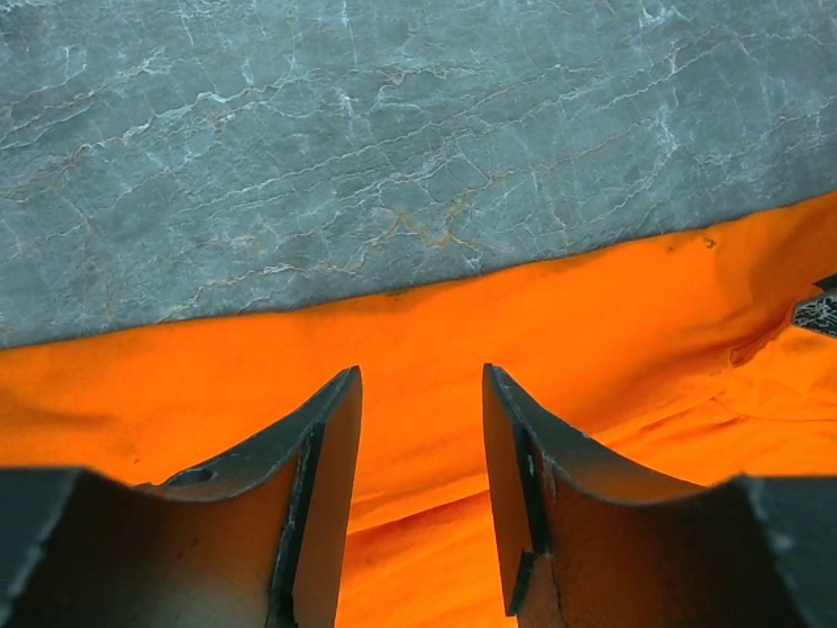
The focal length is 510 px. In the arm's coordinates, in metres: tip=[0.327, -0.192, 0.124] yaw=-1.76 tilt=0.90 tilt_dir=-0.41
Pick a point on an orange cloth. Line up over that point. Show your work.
Orange cloth: at (658, 343)
Going straight down, the gripper lands at: (365, 351)
Gap right in the picture ≈ 0.168 m
Gap up in the picture ≈ 0.001 m
Picture right, in the arm's axes = (cos(yaw), sin(yaw)) = (cos(-1.76), sin(-1.76)) = (-0.188, -0.982)
Picture up, in the arm's axes = (-sin(yaw), cos(yaw)) = (0.982, -0.188)
Move = gap right × picture right + gap up × picture up = 0.168 × (-0.188, -0.982) + 0.001 × (0.982, -0.188) = (-0.031, -0.165) m
Goal = tip + move = (0.327, -0.192) + (-0.031, -0.165) = (0.296, -0.357) m
Length of the move = √((-0.031)² + (-0.165)²) = 0.168 m
Lined up to begin with (within 0.02 m)? 0.168 ≥ 0.02, so no
